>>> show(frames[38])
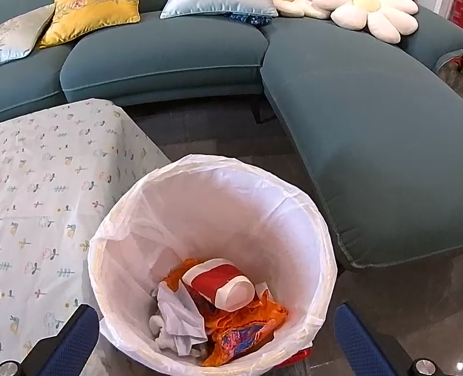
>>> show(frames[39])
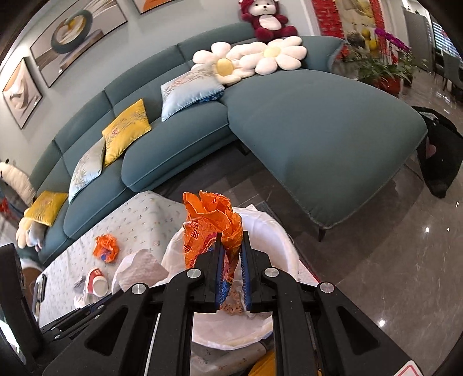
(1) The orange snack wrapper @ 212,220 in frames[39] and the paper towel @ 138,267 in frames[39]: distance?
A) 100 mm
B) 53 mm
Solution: A)
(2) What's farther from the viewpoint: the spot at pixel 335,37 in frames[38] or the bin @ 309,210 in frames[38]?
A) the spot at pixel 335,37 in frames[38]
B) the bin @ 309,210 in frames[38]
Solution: A)
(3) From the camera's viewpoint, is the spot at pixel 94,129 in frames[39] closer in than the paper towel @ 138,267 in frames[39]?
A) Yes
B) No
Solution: B)
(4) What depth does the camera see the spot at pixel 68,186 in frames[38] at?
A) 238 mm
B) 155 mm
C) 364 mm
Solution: C)
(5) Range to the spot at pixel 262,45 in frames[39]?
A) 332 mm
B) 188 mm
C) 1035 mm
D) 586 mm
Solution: C)
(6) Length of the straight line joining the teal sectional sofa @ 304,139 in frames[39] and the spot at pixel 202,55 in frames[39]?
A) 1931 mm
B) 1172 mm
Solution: B)
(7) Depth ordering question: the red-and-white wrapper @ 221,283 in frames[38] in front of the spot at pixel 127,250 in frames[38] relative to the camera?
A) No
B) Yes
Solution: A)
